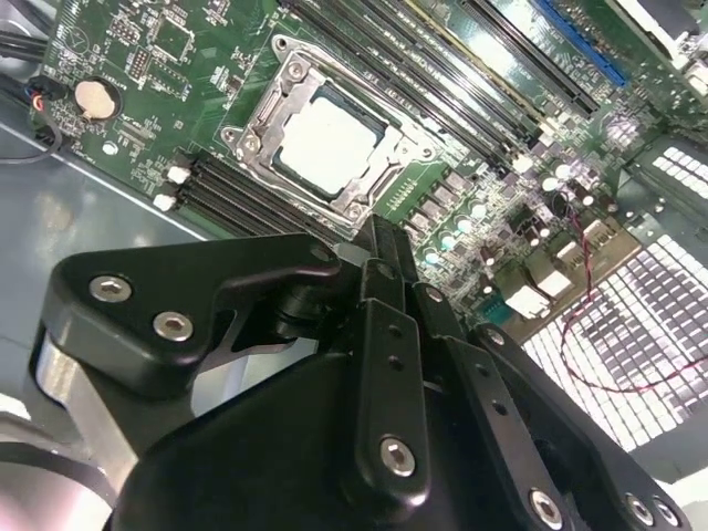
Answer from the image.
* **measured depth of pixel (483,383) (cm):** 8.8
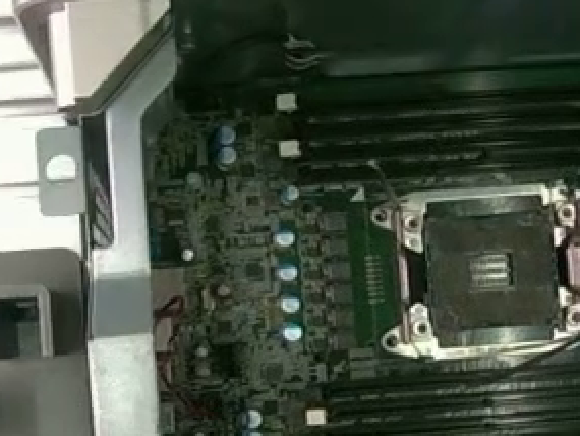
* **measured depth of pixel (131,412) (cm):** 19.8
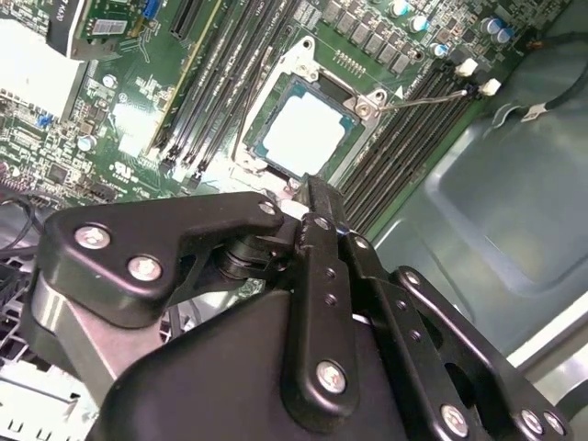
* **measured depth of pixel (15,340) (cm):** 24.1
